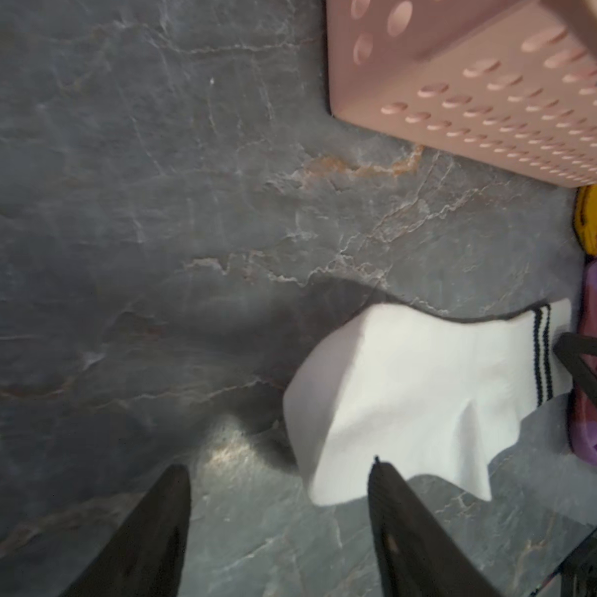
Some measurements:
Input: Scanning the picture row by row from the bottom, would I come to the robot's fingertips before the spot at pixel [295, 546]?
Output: no
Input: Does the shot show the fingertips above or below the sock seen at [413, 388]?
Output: below
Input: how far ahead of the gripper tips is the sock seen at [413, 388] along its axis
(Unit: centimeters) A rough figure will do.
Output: 6cm
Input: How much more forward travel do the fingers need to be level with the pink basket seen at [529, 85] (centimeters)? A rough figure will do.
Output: 7cm
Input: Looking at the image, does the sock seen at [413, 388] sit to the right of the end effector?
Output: yes
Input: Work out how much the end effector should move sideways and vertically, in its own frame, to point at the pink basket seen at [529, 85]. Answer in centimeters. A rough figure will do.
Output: 9cm to the right, then 10cm up
